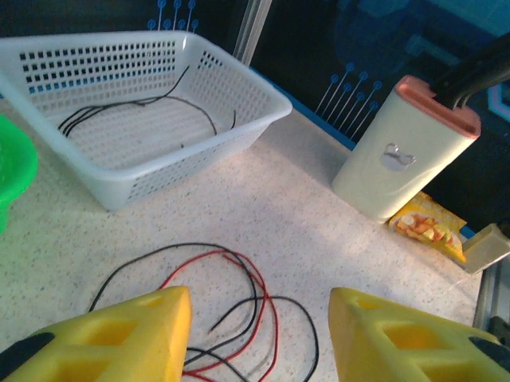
### Does the green basket @ (x=18, y=154) lie left or right of the jaws?
Options: right | left
left

### Is the white basket @ (x=130, y=151) beyond where the jaws end up after a 200 millimeters advance along their pointing direction?
Options: No | Yes
Yes

### From the wrist camera view, is the white basket @ (x=130, y=151) on the gripper's left side?
Options: Yes | No
Yes

### Along the line the hand is pointing, how far ahead of the fingertips does the green basket @ (x=18, y=154) lie?
Options: 137 millimeters | 192 millimeters
192 millimeters

